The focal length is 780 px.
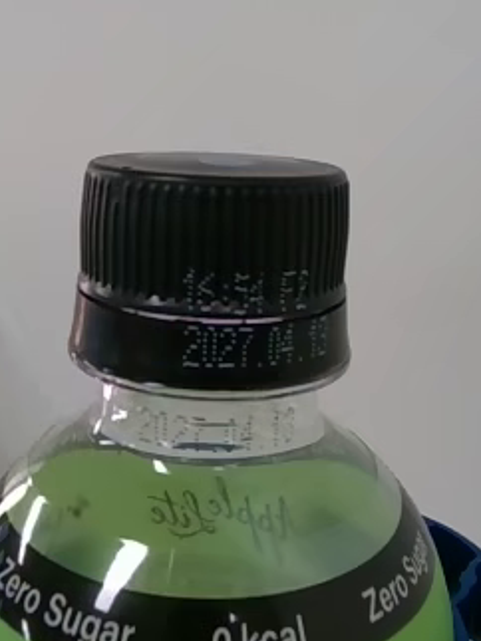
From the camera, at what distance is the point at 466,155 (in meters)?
0.323

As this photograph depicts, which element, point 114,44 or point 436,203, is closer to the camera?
point 436,203

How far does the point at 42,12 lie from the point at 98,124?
0.082 metres

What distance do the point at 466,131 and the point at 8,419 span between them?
23.15 inches

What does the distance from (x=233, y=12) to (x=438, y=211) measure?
0.484ft

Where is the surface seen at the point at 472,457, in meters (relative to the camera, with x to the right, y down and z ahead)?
(0.103, 0.061, 0.360)

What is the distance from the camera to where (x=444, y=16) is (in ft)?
1.017

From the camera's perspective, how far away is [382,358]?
389 millimetres

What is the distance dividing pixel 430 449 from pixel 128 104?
268 millimetres

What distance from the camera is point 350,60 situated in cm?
34.7

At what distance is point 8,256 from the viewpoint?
0.654 metres

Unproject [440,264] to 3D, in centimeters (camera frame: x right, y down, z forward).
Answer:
(8.7, -2.5, 34.7)

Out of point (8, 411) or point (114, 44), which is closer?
point (114, 44)

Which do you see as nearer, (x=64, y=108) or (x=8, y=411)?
(x=64, y=108)

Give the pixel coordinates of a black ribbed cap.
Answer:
(213,227)

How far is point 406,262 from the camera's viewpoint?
360 millimetres

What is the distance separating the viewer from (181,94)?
1.426 feet

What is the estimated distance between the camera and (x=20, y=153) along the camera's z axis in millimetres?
581
